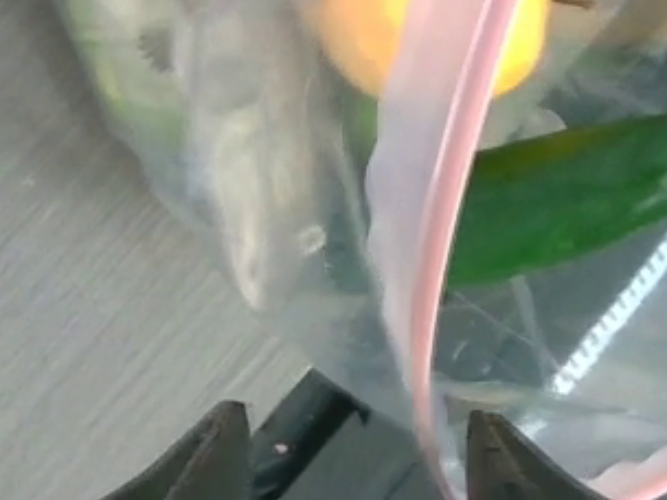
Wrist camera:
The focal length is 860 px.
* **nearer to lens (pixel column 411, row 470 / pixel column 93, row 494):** pixel column 93, row 494
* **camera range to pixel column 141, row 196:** 0.409 m
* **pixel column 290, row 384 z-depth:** 0.467 m
